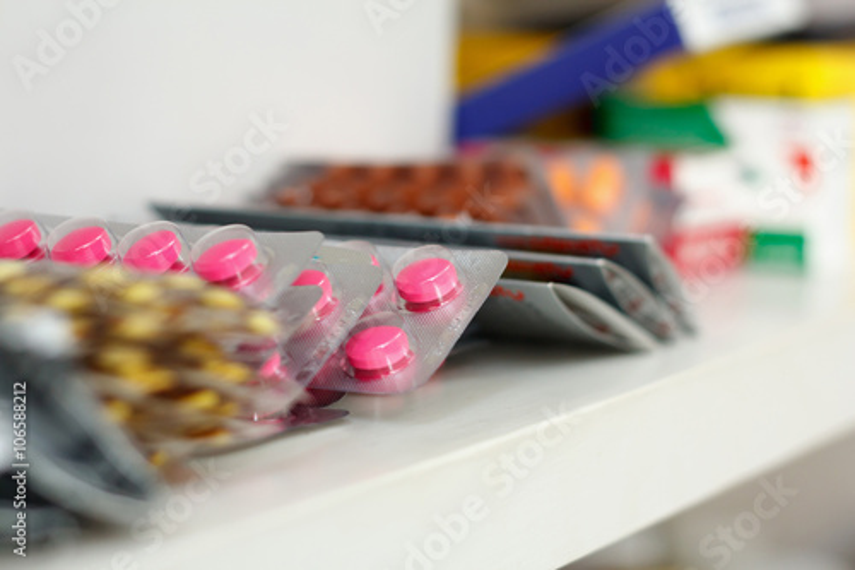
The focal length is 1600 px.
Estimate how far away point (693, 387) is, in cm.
29.5
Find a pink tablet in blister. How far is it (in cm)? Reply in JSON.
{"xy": [428, 283], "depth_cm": 26.8}
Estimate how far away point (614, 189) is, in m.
0.405
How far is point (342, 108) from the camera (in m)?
0.433
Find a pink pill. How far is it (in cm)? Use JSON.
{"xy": [378, 351], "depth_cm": 25.7}
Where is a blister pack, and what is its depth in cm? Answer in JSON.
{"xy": [479, 237], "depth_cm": 31.2}
